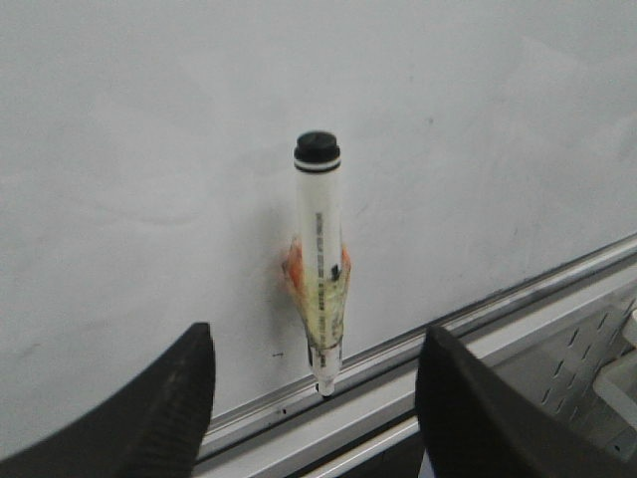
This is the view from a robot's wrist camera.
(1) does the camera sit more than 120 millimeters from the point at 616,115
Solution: Yes
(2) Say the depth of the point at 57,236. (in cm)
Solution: From the lens, the point at 57,236 is about 14.6 centimeters away.
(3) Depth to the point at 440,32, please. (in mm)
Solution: The z-distance from the camera to the point at 440,32 is 176 millimeters.
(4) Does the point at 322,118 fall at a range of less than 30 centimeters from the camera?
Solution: Yes
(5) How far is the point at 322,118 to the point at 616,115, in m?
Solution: A string stretched from the point at 322,118 to the point at 616,115 would measure 0.184 meters.
